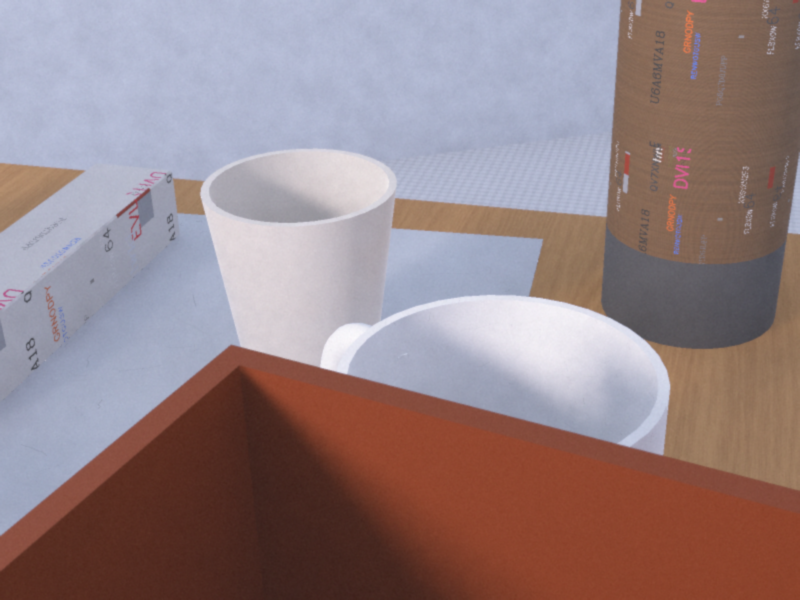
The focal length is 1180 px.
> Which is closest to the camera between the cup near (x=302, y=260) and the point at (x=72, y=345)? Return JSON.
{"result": "cup near (x=302, y=260)"}
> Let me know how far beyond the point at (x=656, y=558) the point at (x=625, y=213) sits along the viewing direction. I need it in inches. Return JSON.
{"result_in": 10.0}
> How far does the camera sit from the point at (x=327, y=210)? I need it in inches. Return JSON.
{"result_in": 19.0}
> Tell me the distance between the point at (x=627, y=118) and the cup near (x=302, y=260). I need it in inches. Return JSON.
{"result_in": 5.8}
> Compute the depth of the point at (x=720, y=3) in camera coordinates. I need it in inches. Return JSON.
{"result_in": 16.8}
